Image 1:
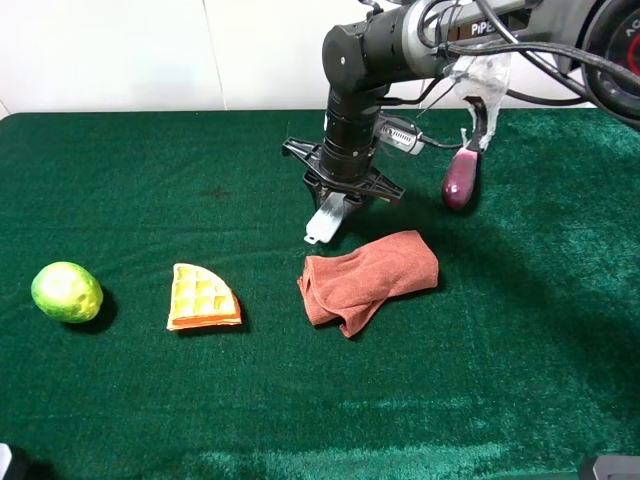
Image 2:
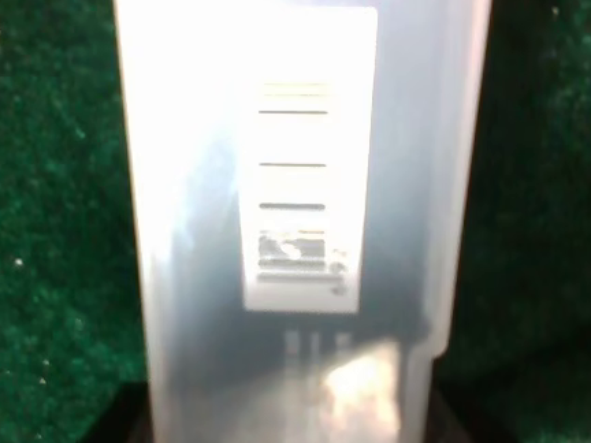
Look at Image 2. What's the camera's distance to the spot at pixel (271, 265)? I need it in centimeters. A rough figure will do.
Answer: 11
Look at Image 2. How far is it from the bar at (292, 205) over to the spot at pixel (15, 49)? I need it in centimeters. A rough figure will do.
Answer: 5
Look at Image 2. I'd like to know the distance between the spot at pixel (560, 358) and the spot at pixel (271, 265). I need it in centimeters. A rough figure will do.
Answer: 5
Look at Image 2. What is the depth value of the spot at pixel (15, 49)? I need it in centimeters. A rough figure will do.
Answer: 12
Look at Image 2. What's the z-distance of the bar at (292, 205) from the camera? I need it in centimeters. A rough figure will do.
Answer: 10
